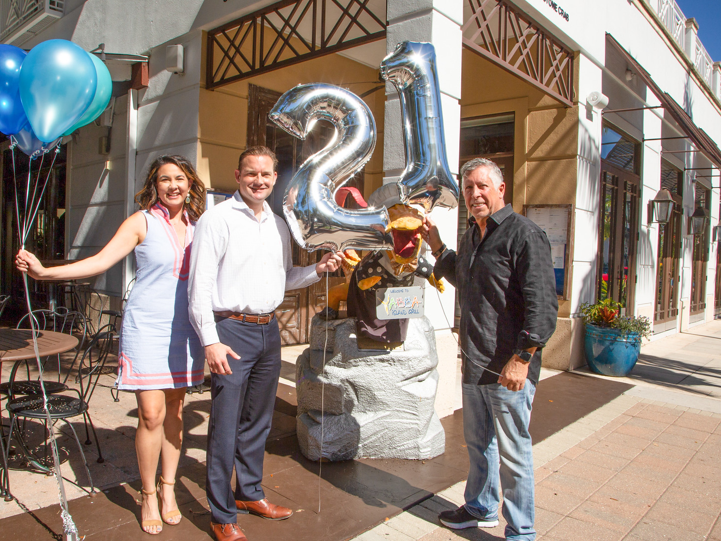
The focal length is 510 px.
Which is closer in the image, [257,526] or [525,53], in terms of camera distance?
[257,526]

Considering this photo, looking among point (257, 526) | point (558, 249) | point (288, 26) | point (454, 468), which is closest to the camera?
point (257, 526)

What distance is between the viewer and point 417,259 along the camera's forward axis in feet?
9.92

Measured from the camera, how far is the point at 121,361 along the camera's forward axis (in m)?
2.46

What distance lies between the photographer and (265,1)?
18.1 ft

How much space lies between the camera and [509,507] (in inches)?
94.0

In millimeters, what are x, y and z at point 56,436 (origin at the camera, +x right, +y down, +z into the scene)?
(-2192, 1195, 3681)

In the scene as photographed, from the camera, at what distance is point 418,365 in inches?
138

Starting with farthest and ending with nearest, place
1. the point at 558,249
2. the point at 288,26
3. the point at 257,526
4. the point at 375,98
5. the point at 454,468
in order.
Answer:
the point at 375,98 > the point at 558,249 > the point at 288,26 > the point at 454,468 > the point at 257,526

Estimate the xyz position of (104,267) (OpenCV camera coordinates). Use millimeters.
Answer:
(-1142, -13, 2281)

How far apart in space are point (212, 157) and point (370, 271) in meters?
3.83

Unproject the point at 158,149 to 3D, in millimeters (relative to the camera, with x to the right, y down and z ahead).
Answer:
(-2675, -1604, 6779)

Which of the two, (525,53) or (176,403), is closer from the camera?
(176,403)

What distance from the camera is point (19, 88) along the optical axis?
3.44 meters

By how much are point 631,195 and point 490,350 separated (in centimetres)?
732

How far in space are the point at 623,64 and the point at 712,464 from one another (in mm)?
6448

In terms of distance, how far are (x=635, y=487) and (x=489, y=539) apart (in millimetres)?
1327

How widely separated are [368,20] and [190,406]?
5.08 m

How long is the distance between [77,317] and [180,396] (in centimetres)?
264

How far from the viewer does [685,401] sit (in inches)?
218

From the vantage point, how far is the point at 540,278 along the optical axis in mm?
2308

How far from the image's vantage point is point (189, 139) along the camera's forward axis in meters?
6.19

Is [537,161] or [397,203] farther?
[537,161]
